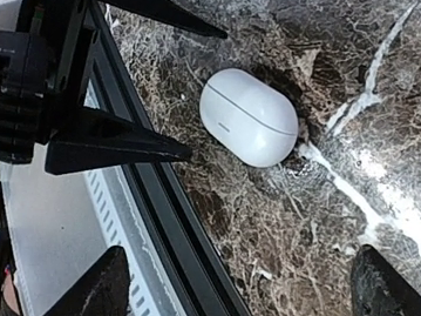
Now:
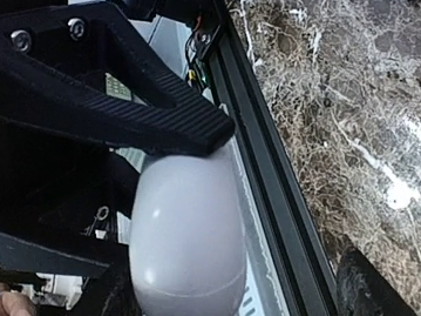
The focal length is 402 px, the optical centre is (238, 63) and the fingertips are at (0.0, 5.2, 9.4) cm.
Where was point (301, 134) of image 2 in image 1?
[159, 90]
